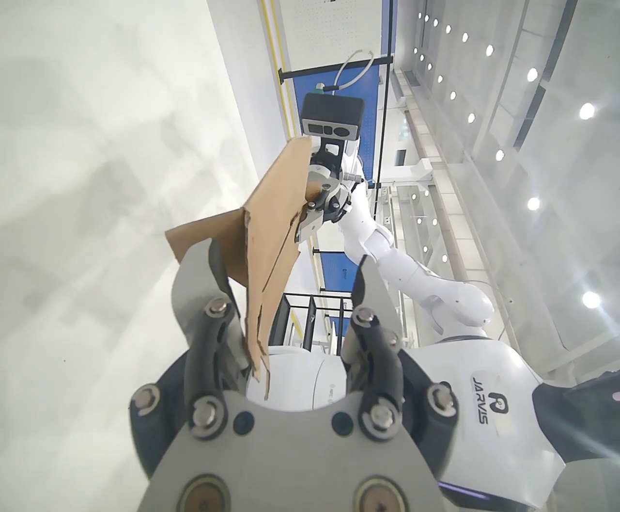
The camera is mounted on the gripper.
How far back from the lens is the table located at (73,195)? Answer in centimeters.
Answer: ~21.2cm
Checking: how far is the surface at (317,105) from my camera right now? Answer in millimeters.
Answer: ~241mm
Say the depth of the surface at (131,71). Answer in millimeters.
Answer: ~260mm
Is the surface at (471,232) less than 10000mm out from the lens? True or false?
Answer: True
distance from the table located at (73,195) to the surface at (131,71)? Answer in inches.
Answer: ~6.8in
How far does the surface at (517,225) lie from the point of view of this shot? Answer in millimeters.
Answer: ~3779mm
